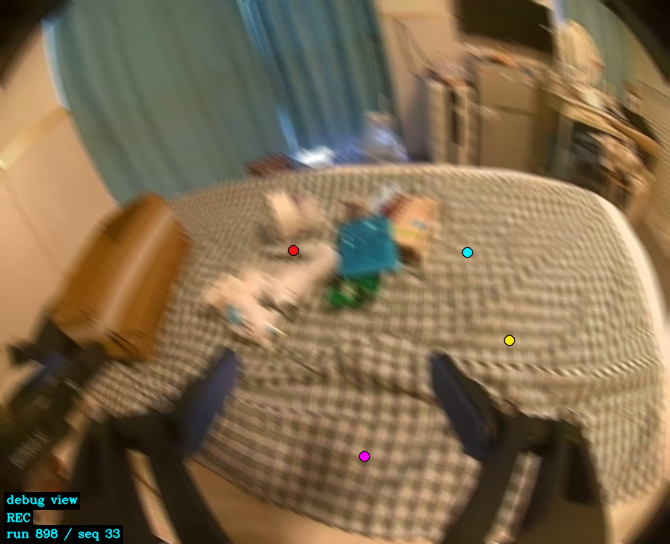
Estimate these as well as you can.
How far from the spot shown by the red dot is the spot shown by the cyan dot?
About 24.6 cm apart.
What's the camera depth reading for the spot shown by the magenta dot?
19.9 cm, roughly.
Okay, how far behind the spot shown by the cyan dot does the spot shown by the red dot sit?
6.0 cm behind.
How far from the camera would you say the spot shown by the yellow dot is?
23.3 cm.
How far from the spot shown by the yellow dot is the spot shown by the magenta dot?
roughly 19.6 cm
